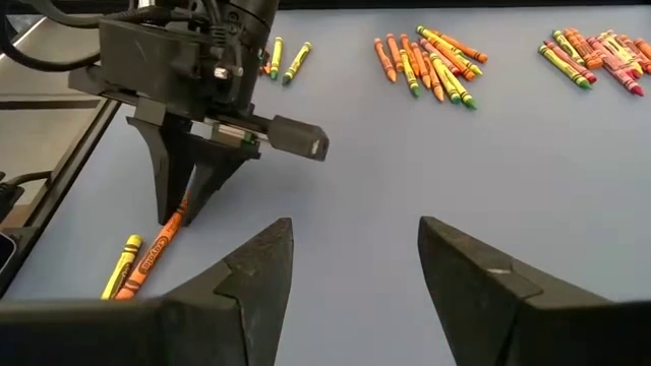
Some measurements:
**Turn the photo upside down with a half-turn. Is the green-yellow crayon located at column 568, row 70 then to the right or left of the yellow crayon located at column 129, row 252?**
Left

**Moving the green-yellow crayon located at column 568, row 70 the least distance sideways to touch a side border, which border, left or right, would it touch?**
Right

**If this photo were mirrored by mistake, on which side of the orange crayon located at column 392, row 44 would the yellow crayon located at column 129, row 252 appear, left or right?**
Right

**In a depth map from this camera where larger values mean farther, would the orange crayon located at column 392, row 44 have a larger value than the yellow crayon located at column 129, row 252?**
Yes

